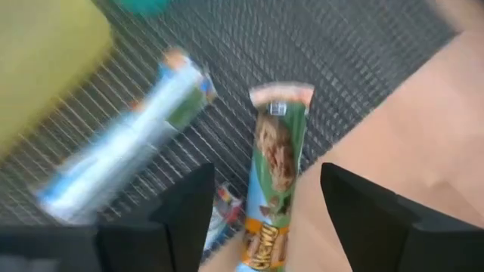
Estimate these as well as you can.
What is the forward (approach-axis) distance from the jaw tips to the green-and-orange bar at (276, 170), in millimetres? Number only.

45

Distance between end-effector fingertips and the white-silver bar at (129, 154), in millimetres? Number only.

93

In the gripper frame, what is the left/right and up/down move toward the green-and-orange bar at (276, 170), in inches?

right: 0.5 / down: 0.8

